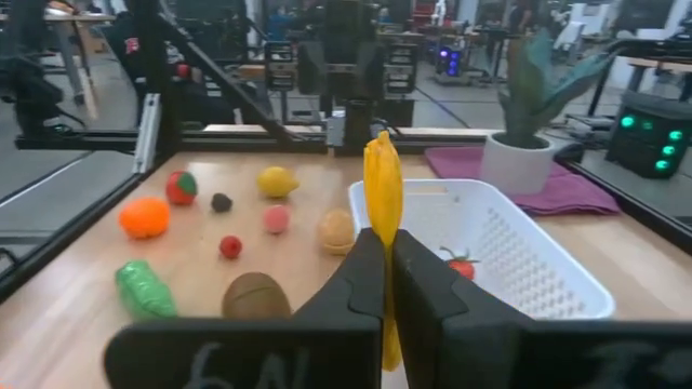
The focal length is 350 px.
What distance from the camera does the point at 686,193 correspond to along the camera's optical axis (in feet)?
8.445

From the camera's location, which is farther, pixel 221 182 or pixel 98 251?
pixel 221 182

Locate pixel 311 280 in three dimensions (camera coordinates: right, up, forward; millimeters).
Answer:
(-34, -89, 358)

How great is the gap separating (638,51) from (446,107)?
1798 mm

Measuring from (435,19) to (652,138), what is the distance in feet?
9.096

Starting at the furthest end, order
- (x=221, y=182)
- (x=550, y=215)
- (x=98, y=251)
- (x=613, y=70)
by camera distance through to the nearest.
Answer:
(x=613, y=70), (x=221, y=182), (x=550, y=215), (x=98, y=251)

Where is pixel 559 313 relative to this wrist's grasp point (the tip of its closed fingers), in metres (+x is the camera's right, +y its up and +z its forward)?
(0.154, -0.075, 0.158)

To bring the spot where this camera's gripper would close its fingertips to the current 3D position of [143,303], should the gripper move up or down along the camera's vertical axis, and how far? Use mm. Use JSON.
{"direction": "down", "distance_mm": 73}

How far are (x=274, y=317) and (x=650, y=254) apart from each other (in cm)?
44.4

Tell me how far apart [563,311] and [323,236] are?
0.237 meters

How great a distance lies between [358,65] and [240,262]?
10.48 inches

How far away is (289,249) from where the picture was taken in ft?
1.330

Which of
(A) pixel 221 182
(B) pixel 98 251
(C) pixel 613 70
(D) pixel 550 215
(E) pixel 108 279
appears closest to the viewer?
(E) pixel 108 279

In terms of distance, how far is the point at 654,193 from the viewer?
256.3cm

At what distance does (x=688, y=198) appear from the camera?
2.517 metres

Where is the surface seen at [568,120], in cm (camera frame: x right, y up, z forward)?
(242.2, 78.3, 378.5)

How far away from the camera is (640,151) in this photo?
113.48 inches

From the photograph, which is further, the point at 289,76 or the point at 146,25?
the point at 146,25

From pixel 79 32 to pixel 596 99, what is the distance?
571.1cm

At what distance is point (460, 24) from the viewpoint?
172.59 inches

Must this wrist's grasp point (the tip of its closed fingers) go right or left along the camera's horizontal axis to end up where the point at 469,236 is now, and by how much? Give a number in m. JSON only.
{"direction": "right", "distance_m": 0.127}

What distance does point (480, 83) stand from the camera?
4564 millimetres

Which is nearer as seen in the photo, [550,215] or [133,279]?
[133,279]

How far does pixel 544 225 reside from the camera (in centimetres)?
47.0

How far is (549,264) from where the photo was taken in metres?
0.282

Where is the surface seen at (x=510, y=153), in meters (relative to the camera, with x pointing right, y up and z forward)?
(0.249, 0.058, 0.526)

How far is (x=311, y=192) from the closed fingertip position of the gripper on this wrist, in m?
0.435
